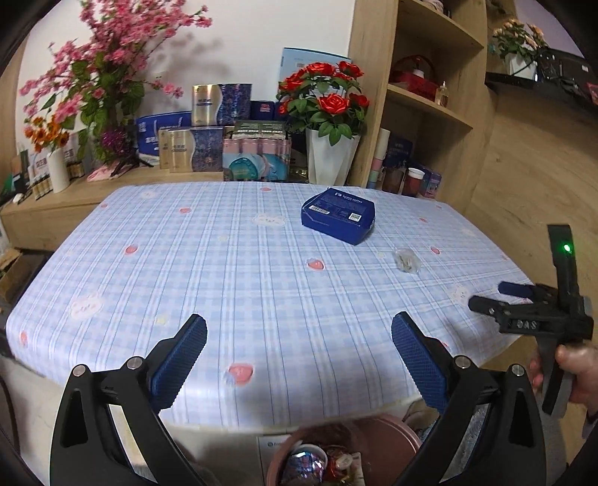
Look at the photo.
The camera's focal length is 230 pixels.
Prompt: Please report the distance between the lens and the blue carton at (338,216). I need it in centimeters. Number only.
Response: 42.9

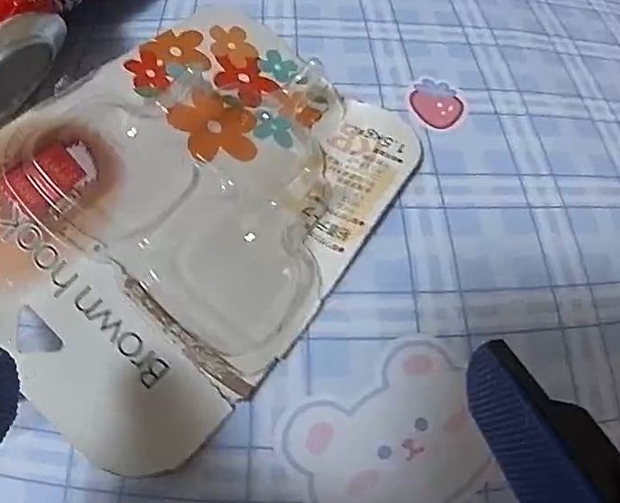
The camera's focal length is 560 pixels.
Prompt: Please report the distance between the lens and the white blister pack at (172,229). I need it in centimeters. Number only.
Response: 16.6

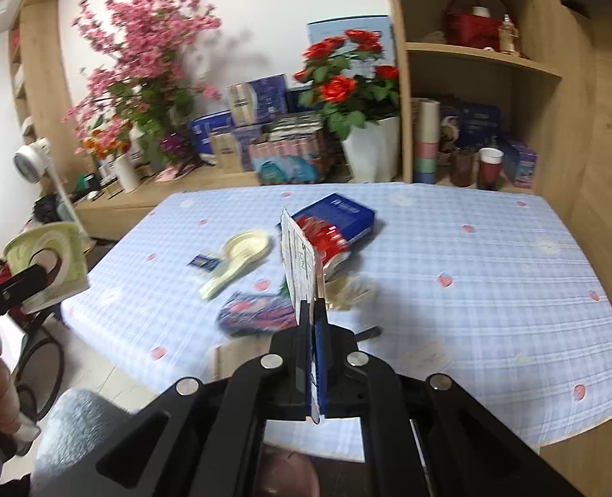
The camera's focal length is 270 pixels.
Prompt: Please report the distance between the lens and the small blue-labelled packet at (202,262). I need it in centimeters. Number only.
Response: 46.8

